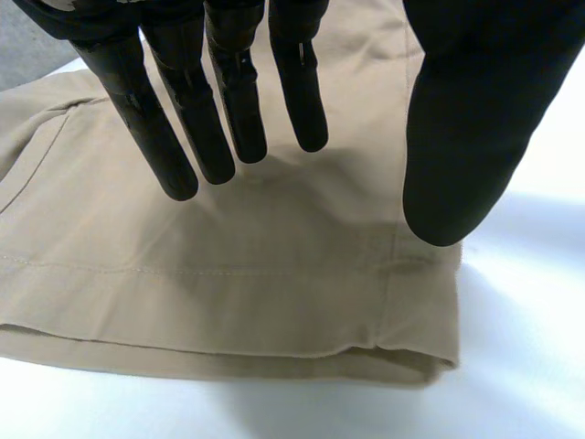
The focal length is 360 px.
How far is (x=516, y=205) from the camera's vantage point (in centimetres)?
27.6

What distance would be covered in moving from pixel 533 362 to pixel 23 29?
2.818 feet

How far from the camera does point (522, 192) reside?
0.923 feet

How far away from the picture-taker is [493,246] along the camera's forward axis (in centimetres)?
26.1

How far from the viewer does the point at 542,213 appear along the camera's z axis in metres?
0.268

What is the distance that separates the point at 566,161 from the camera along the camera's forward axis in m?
0.290

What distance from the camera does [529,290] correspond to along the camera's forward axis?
0.239 metres

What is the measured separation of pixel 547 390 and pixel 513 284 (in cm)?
6.6

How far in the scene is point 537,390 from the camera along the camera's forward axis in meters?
0.205

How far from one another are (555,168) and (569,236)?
64 mm

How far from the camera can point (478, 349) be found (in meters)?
0.223

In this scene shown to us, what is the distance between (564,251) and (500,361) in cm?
9.6

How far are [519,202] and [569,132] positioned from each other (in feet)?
0.302

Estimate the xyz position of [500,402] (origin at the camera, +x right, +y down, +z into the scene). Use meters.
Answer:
(0.119, 0.104, 0.204)

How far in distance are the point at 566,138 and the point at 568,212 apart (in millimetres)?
79

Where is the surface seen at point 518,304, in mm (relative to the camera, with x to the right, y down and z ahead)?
(149, 54, 235)

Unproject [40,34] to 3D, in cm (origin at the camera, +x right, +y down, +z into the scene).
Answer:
(-46.1, -34.3, 64.9)

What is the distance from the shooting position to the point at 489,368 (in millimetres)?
216
